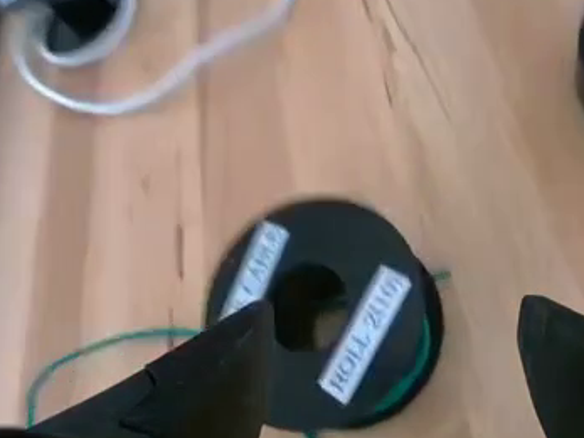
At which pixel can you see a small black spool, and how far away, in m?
[322, 314], 0.169 m

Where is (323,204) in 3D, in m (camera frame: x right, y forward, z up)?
(0.010, 0.167, 0.004)

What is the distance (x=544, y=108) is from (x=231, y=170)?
128mm

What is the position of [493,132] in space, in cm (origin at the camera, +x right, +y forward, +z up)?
(7.5, 19.5, 3.2)

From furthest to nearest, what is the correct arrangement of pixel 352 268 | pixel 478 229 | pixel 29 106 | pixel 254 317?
pixel 29 106, pixel 478 229, pixel 352 268, pixel 254 317

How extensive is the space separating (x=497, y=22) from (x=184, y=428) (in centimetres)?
20.6

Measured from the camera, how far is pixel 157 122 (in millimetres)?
268

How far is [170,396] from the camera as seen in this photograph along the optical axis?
6.7cm

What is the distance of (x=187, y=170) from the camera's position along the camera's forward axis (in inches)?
9.74

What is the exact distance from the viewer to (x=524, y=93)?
0.20 m

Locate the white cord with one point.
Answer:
(184, 68)

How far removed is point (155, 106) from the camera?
27.3cm

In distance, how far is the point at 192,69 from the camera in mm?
274

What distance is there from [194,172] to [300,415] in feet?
0.43

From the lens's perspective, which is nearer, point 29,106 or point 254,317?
point 254,317

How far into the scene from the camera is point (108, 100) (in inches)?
11.38

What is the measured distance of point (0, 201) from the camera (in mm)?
289

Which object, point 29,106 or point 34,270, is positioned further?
point 29,106

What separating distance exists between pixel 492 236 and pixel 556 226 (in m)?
0.02
